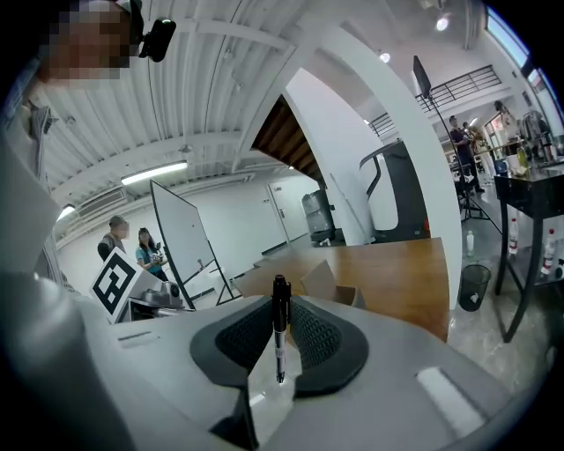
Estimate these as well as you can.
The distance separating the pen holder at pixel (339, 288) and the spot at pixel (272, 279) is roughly 0.48 m.
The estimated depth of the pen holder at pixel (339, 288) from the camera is 0.25 m.
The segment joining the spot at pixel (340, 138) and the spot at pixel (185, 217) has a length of 2.26 m.
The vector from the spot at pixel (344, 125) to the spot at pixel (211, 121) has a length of 2.16 m.
